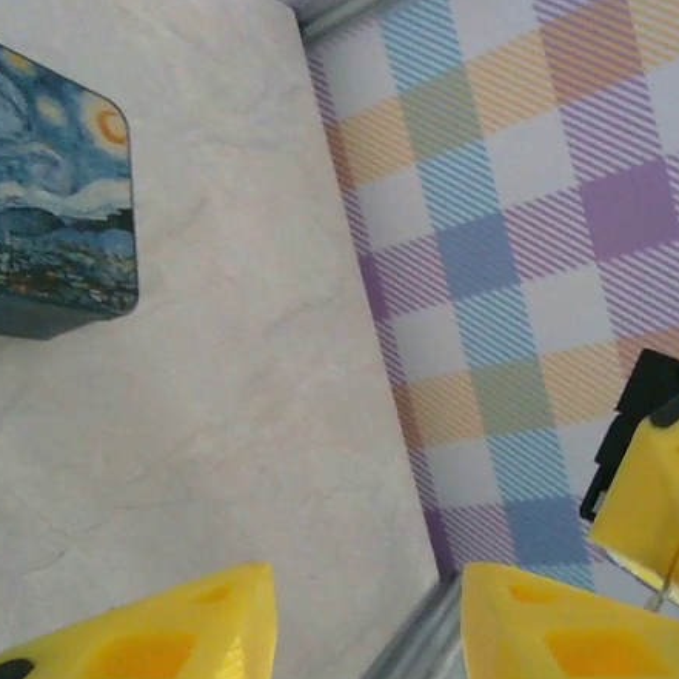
Prompt: How far apart sideways are the gripper tips and the tin seen at (3, 163), and in what direction? A rough figure will do. Answer in a sentence.
Response: The lateral shift required before the jaws line up with the tin seen at (3, 163) is 7 inches left.

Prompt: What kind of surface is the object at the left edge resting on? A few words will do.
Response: A pale, marble-look surface

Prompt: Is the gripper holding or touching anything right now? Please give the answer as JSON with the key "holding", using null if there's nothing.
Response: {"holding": null}

Prompt: What is the distance between the camera and the tin seen at (3, 163)? A rough figure will do. Answer in a sentence.
Response: The distance between the lens and the tin seen at (3, 163) is 11 inches.

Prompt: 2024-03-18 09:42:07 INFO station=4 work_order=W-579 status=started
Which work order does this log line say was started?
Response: The work order that was started is W-579.

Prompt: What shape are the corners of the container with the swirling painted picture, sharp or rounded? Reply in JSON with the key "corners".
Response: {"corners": "rounded"}

